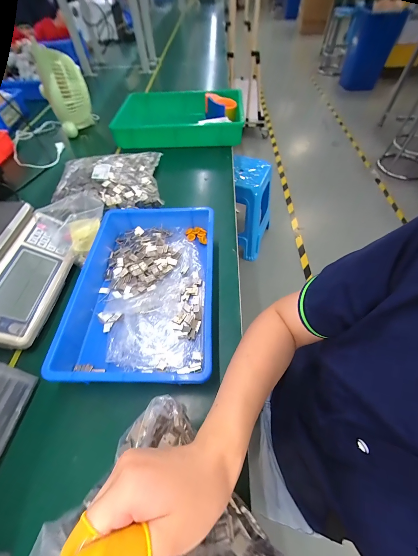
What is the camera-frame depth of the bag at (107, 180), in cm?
65.8
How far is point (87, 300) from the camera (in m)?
0.425
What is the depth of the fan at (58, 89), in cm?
81.0
